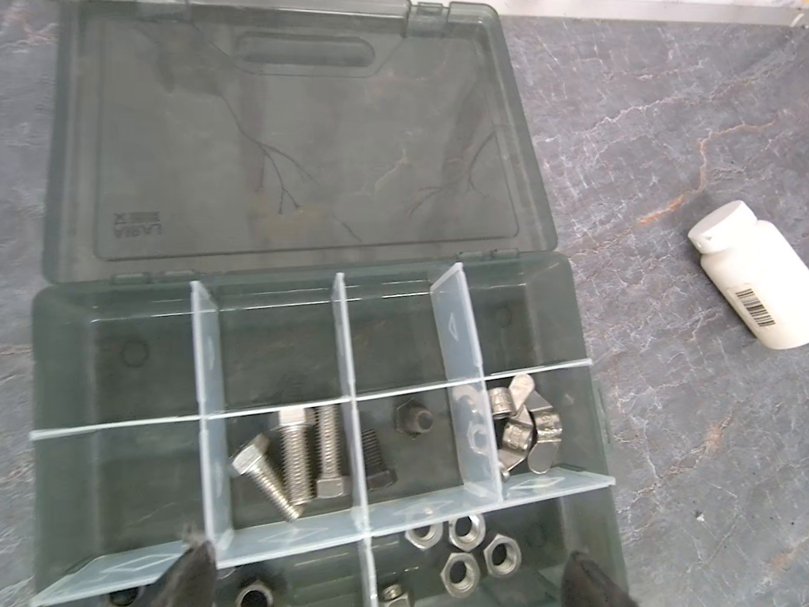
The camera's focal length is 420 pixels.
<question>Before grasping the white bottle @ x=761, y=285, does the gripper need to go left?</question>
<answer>Nope</answer>
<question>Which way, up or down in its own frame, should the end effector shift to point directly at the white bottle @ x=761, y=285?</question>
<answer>Down</answer>
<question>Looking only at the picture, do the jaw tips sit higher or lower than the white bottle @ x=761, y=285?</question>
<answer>Lower</answer>
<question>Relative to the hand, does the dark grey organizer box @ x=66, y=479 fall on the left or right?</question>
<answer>Left</answer>
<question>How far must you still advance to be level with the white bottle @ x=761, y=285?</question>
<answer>22.1 cm</answer>
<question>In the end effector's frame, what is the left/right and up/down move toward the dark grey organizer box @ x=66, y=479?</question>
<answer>Left by 16.4 cm, then down by 7.3 cm</answer>
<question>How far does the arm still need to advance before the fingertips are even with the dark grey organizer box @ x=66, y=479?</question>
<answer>9.7 cm</answer>
